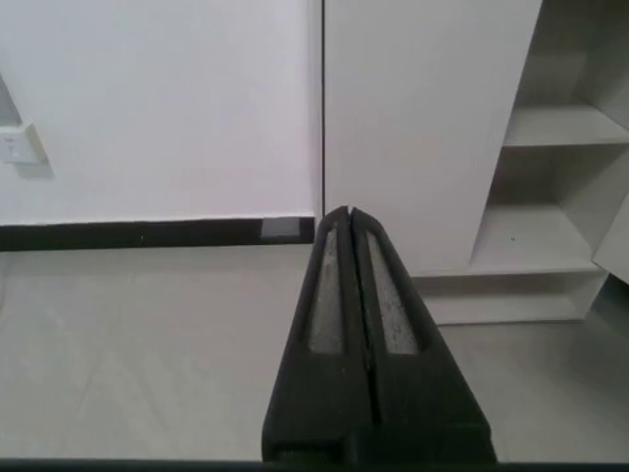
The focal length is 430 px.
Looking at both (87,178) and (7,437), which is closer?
(7,437)

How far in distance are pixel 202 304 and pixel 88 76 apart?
389 millimetres

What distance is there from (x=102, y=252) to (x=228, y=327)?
0.31 metres

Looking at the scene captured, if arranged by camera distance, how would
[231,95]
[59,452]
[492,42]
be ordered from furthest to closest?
[231,95]
[59,452]
[492,42]

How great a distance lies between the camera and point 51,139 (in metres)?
0.68

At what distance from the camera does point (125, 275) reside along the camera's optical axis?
0.75 meters

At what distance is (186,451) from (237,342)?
0.556ft

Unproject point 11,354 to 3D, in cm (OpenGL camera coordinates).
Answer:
(-46.2, -18.1, -63.6)

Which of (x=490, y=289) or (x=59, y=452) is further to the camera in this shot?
(x=490, y=289)

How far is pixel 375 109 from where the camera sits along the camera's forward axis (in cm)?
45.0

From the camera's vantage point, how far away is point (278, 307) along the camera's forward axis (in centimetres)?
70.1

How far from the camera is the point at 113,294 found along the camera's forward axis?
2.364 ft

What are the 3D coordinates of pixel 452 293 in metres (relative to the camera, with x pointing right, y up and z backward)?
(0.227, -0.094, -0.702)

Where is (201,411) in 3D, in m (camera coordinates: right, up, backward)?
(-0.155, -0.237, -0.572)

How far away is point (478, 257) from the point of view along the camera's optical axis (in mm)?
623

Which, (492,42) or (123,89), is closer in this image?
(492,42)

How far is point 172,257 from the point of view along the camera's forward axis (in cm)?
78.3

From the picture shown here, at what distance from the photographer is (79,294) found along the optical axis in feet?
2.36

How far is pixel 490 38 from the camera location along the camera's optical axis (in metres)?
0.41

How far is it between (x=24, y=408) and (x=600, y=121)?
88.7 cm

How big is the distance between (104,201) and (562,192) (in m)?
0.78

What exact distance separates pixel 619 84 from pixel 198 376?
0.70 metres

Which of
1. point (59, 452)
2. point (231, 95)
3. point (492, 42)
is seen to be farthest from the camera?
point (231, 95)
